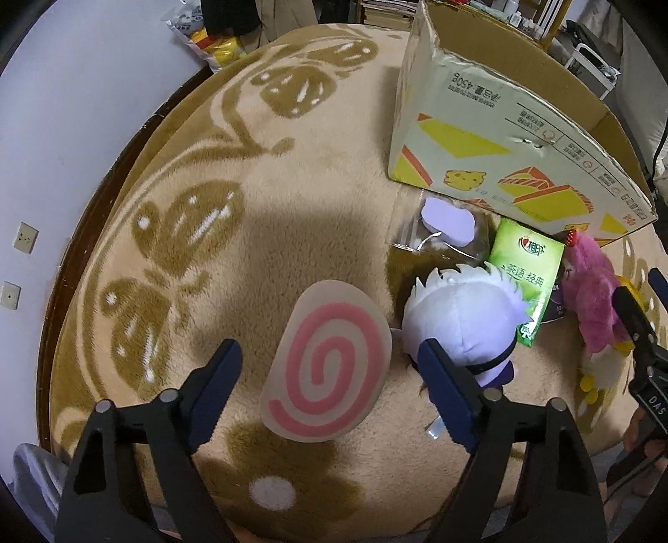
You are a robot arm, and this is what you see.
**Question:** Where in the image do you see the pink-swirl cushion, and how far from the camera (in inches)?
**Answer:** (328, 364), 4 inches

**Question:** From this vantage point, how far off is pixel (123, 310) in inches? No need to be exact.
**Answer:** about 7 inches

